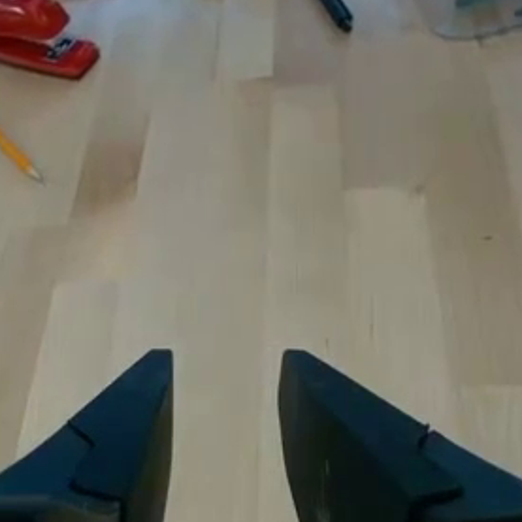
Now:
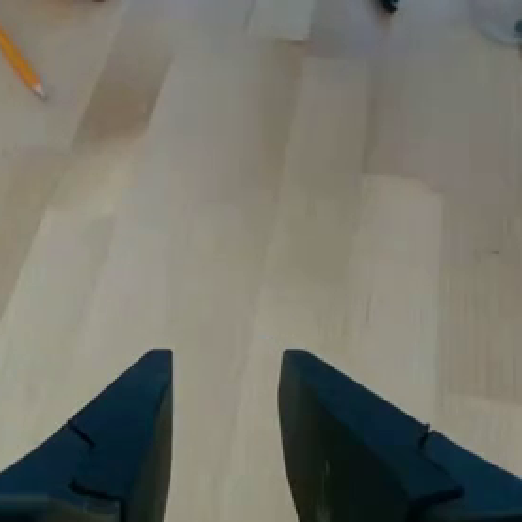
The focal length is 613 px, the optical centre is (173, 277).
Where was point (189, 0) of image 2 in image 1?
[158, 62]
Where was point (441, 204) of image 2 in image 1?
[426, 203]
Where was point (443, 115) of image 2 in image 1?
[414, 118]
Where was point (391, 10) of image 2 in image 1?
[347, 29]
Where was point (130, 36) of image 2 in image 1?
[110, 107]
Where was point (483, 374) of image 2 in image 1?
[495, 360]
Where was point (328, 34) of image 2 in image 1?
[292, 65]
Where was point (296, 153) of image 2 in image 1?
[279, 183]
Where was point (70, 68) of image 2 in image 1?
[60, 147]
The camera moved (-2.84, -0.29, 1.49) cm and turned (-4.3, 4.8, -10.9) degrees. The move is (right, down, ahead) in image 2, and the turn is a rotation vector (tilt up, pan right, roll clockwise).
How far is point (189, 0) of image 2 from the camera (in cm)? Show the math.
In image 1: (158, 62)
Lens distortion: small
Without the rotation = (158, 62) rotated by (4.3, -4.8, 10.9) degrees = (152, 5)
Parallax in x = 152 − 189 = -37 px
Pixels from centre = 152 − 173 = -21 px
Depth = (focal length × move right − pixels from centre × move ahead) / parallax = (613 × (-2.84) − (-21) × 1.49) / (-37) = (-1740.92 − (-31.29)) / (-37) = -1709.63 / (-37) = 46.2 cm
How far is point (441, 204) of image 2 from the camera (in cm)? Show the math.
In image 1: (426, 203)
Lens distortion: small
Without the rotation = (426, 203) rotated by (4.3, -4.8, 10.9) degrees = (383, 203)
Parallax in x = 383 − 441 = -58 px
Pixels from centre = 383 − 173 = 210 px
Depth = (focal length × move right − pixels from centre × move ahead) / parallax = (613 × (-2.84) − 210 × 1.49) / (-58) = (-1740.92 − 312.9) / (-58) = -2053.82 / (-58) = 35.4 cm
